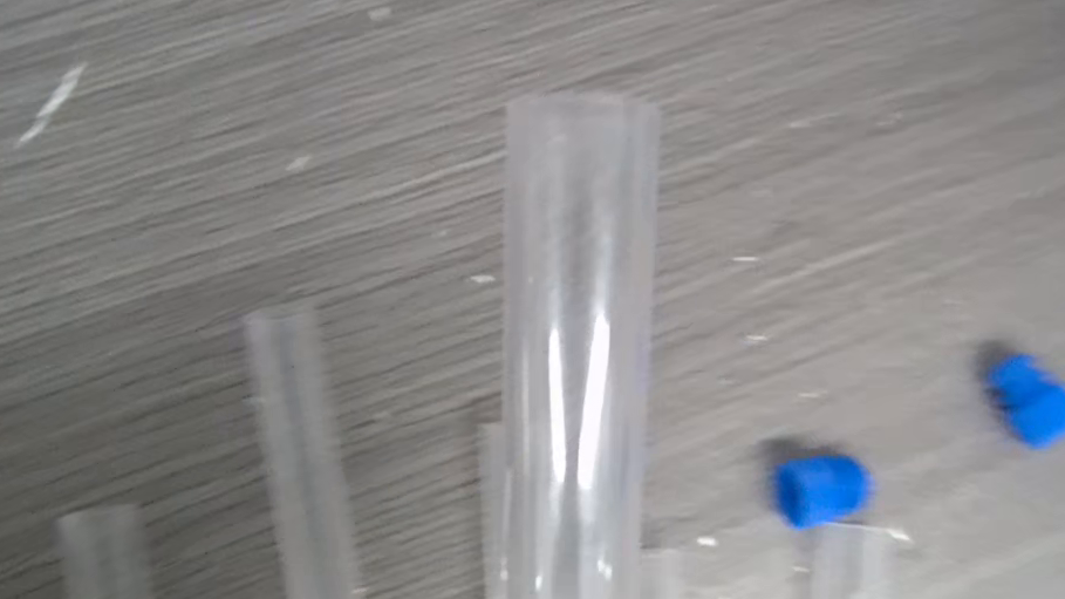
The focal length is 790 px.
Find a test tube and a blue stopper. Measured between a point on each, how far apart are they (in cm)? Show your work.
Test tube: at (102, 540), depth ≈ 18.4 cm
Blue stopper: at (821, 487), depth ≈ 19.2 cm
Offset in the image plane ≈ 17.2 cm
Depth offset = 19.2 − 18.4 = 0.8 cm
Distance = √(offset in the image plane² + depth offset²) = √(17.2² + 0.8²) = 17.2 cm
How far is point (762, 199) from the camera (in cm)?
20.8
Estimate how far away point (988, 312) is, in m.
0.209
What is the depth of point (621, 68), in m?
0.208
